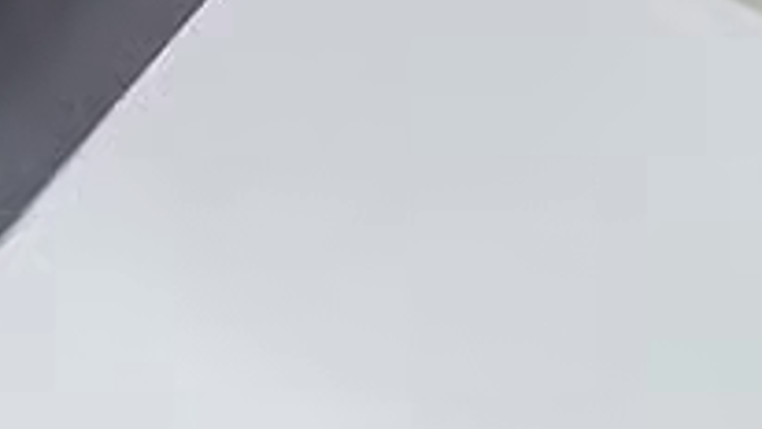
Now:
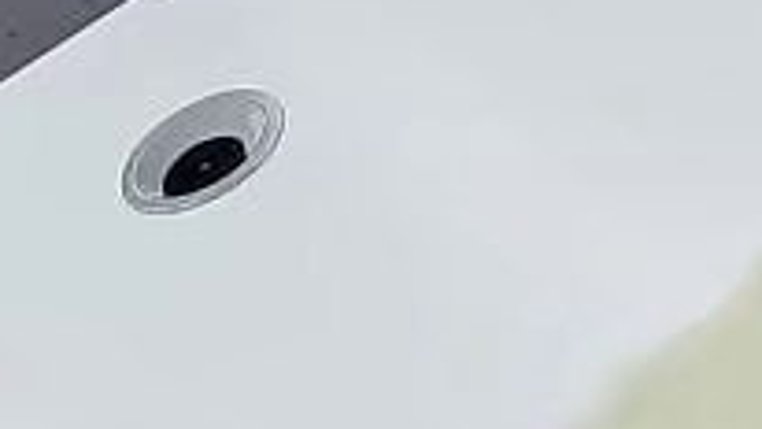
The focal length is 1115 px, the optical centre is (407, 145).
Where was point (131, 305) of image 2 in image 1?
[434, 1]
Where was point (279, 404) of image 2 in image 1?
[563, 25]
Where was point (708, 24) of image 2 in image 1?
out of view
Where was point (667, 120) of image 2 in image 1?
out of view
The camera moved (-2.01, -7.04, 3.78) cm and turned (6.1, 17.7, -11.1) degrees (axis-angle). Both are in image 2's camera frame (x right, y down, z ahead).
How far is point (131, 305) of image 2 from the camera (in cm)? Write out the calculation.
Same point in image 1: (434, 1)
Lens distortion: small
Corrected for the turn = (434, 1) rotated by (-6.1, -17.7, 11.1) degrees = (101, 91)
Shift in y = 91 − 305 = -214 px
Pixels from centre = 91 − 145 = -54 px
Depth = (focal length × move down − pixels from centre × move ahead) / shift = (1115 × (-7.04) − (-54) × 3.78) / (-214) = (-7849.6 − (-204.12)) / (-214) = -7645.48 / (-214) = 35.7 cm
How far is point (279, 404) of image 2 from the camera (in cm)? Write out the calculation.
Same point in image 1: (563, 25)
Lens distortion: small
Corrected for the turn = (563, 25) rotated by (-6.1, -17.7, 11.1) degrees = (226, 143)
Shift in y = 143 − 404 = -261 px
Pixels from centre = 143 − 145 = -2 px
Depth = (focal length × move down − pixels from centre × move ahead) / shift = (1115 × (-7.04) − (-2) × 3.78) / (-261) = (-7849.6 − (-7.56)) / (-261) = -7842.04 / (-261) = 30.0 cm
